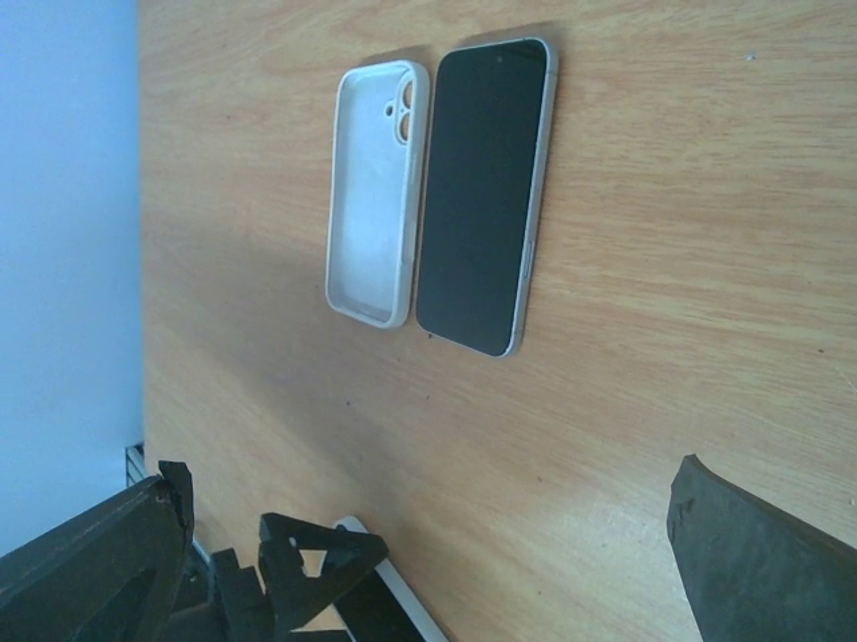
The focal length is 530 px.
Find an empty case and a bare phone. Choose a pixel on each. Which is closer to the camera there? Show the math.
Empty case: pixel (376, 194), depth ≈ 32.2 cm
Bare phone: pixel (485, 194), depth ≈ 25.6 cm
Compare the depths: 25.6 < 32.2
Answer: bare phone
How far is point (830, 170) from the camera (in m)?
0.17
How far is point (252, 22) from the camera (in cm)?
42.5
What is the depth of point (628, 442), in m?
0.22
